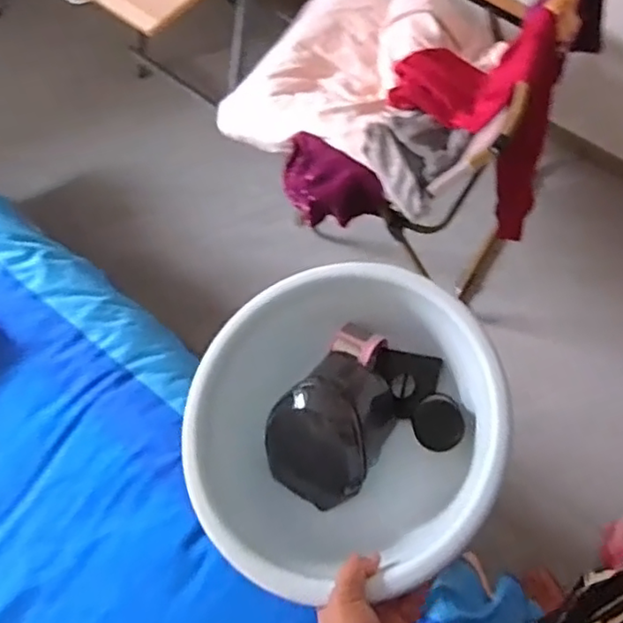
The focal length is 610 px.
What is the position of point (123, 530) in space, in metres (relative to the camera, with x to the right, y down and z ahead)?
(-0.220, 0.263, 0.848)

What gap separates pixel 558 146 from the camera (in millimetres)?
1556

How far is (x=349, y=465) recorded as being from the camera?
0.588 meters

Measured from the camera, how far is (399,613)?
0.525m

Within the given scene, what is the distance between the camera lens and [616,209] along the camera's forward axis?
154.1cm

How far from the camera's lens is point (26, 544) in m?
0.903

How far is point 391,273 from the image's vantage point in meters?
0.591

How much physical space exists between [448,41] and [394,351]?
2.630ft

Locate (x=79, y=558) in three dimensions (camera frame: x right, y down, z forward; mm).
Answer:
(-273, 295, 858)

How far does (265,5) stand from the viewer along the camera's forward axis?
1646 millimetres

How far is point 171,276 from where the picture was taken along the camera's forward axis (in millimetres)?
2242

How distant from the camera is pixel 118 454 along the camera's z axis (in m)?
0.943

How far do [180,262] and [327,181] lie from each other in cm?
120.7

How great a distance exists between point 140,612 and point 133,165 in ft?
5.217

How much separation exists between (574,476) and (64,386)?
109.8 centimetres

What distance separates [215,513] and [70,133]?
2204 millimetres

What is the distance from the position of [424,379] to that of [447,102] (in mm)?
629

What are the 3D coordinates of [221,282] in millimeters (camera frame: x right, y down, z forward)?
(-282, -120, 2154)
